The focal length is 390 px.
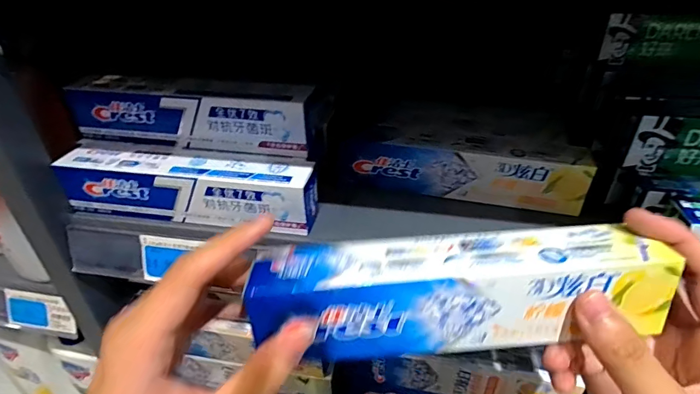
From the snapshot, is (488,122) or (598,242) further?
(488,122)

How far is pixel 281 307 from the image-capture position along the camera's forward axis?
7.69 inches

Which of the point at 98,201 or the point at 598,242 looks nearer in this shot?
the point at 598,242

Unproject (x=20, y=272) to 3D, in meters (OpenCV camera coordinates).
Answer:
(-0.346, 0.079, 0.413)

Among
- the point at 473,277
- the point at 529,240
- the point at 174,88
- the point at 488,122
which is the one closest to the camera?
the point at 473,277

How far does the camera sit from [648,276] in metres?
0.192

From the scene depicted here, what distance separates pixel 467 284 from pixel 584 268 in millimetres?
58

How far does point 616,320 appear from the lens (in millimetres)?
186

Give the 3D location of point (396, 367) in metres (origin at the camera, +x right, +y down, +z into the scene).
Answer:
(0.045, 0.165, 0.381)

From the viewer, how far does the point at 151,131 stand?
0.346 m

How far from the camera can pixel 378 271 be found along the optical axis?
198 millimetres

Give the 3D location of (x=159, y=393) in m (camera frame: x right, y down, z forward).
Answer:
(-0.087, 0.090, 0.181)

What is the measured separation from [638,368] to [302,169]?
235 millimetres

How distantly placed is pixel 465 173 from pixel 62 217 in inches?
13.94

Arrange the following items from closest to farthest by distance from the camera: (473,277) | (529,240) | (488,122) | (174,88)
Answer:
1. (473,277)
2. (529,240)
3. (174,88)
4. (488,122)

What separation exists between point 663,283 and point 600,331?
4.2 centimetres

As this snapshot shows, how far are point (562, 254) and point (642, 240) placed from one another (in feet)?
0.150

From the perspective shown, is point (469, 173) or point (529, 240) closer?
point (529, 240)

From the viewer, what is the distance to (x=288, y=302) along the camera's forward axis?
0.194 meters

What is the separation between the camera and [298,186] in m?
0.295

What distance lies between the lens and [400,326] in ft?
0.659

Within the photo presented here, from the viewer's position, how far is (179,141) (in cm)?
34.4

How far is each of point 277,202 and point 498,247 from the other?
0.166 metres
